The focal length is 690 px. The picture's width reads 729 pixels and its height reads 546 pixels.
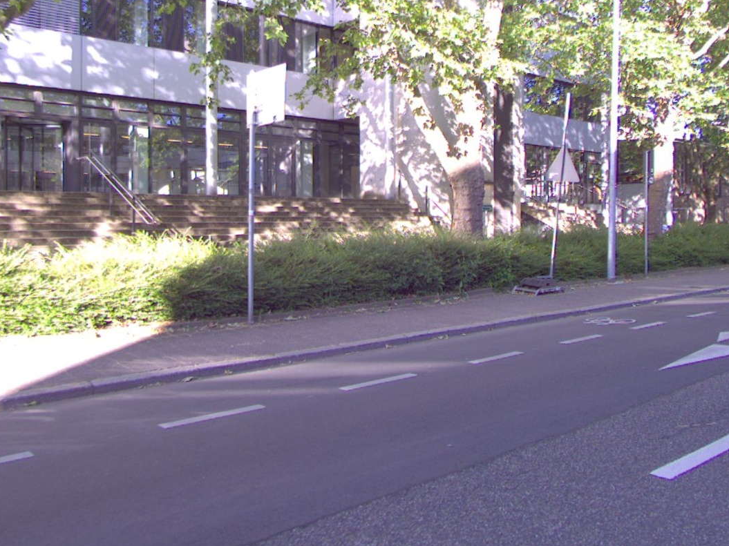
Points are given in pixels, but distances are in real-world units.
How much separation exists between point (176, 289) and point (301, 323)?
1.83 metres

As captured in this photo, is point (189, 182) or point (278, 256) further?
point (189, 182)

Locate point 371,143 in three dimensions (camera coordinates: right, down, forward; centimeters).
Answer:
(24, -478, 2625)

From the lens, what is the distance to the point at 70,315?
8129mm

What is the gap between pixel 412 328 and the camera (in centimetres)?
974

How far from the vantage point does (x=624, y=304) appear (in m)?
13.5

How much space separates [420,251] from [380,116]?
554 inches

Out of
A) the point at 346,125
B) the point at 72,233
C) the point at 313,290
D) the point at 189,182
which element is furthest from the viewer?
the point at 346,125

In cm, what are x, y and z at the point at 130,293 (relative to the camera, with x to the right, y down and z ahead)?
(-306, 27, 880)

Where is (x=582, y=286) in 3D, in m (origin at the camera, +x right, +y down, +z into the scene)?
(4.70, 0.26, 15.43)

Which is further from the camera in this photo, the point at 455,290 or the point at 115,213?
the point at 115,213

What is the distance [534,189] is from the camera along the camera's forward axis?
117ft

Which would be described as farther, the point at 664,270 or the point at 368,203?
the point at 368,203

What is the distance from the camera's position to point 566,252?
16.6 metres

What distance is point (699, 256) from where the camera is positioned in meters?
21.0

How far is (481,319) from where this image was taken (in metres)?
10.7

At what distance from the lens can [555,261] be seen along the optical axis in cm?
1497

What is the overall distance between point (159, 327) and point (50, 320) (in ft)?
4.63

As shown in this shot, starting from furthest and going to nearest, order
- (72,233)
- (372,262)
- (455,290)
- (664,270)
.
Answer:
(664,270)
(72,233)
(455,290)
(372,262)

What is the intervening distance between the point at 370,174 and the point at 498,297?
14.0 metres

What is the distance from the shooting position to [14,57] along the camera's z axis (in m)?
19.1

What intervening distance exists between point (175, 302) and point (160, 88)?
596 inches

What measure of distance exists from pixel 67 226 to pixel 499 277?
954 centimetres
